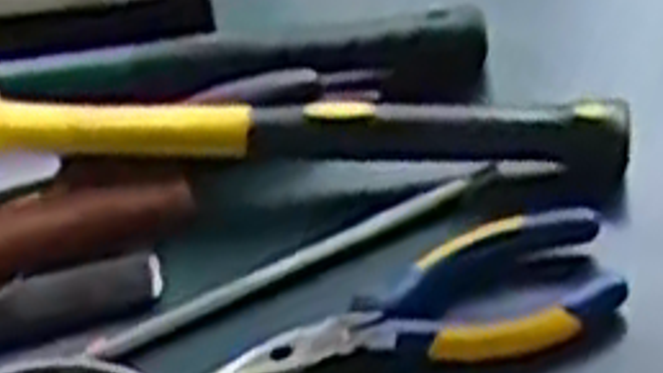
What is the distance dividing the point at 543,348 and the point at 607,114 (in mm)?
105

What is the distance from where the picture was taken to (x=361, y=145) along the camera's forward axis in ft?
1.973

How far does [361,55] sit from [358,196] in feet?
0.213

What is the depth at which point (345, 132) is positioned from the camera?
60.1 cm

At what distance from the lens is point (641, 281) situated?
54.4 centimetres

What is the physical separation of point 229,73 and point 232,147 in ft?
0.232

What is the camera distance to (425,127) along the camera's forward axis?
59.3cm

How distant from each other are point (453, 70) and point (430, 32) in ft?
0.059

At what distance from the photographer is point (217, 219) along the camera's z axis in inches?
23.77

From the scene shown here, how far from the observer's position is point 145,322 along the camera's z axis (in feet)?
1.839

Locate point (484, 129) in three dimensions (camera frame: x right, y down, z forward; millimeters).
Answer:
(57, -21, 591)

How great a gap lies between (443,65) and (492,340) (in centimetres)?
15.3

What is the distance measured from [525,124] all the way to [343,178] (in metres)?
0.072

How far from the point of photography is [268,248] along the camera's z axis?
607 mm

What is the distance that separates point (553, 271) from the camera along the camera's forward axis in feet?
1.832

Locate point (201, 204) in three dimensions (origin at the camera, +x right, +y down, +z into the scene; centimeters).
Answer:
(-4.9, 0.7, 60.1)

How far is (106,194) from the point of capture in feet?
1.965

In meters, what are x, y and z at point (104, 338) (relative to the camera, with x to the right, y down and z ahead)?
(-0.079, 0.053, 0.556)
